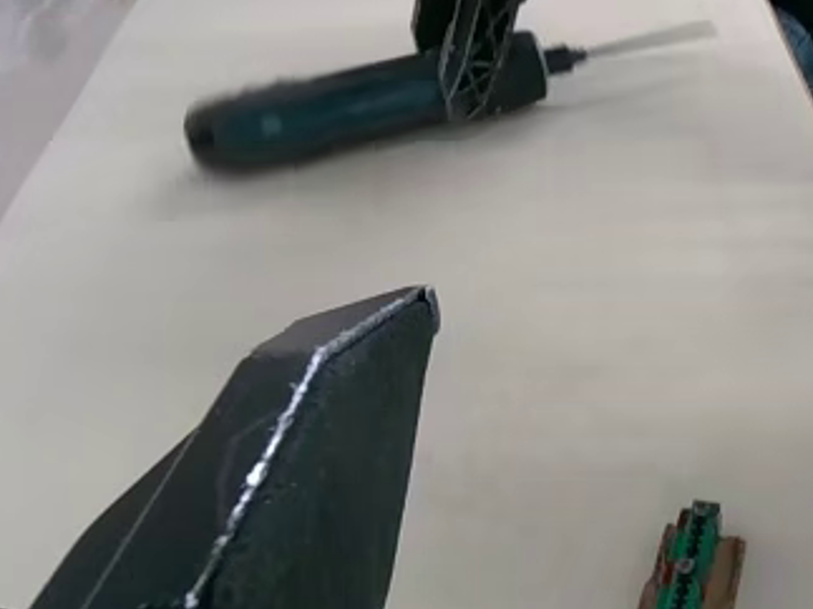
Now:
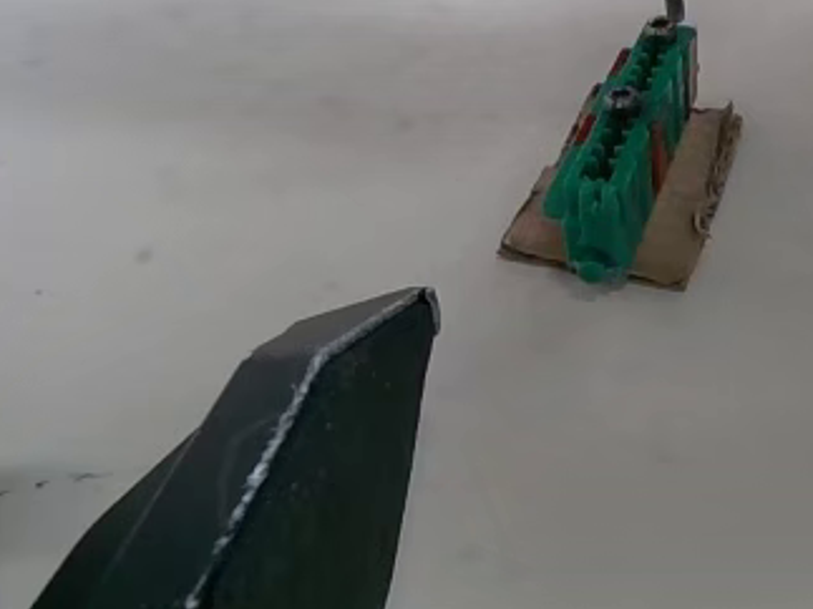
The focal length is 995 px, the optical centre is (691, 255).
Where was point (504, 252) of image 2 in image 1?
out of view
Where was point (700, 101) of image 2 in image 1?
[724, 527]
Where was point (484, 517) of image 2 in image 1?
out of view
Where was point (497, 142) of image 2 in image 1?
[617, 562]
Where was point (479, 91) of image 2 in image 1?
[603, 523]
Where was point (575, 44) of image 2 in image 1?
[652, 481]
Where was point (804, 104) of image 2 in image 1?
[780, 527]
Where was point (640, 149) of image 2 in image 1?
[695, 597]
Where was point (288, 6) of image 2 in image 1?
[486, 453]
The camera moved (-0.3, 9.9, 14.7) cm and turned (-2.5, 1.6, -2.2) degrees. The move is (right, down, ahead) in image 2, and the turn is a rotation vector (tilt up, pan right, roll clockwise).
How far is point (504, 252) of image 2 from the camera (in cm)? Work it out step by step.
Same point in image 1: out of view, so can't triangulate
Estimated depth ≈ 14.3 cm
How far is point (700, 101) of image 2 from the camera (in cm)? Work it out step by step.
Same point in image 1: (724, 527)
Lens distortion: small
With the camera's turn undone = (724, 527) rotated by (2.5, -1.6, 2.2) degrees = (686, 481)
Parallax in y = 481 - 101 = 380 px
Pixels from centre = 481 - 255 = 226 px
Depth = (focal length · move down - pixels from centre · move ahead) / parallax = (995 · 9.9 - 226 · 14.7) / 380 = (9850.5 - 3322.2) / 380 = 6528.3 / 380 = 17.2 cm
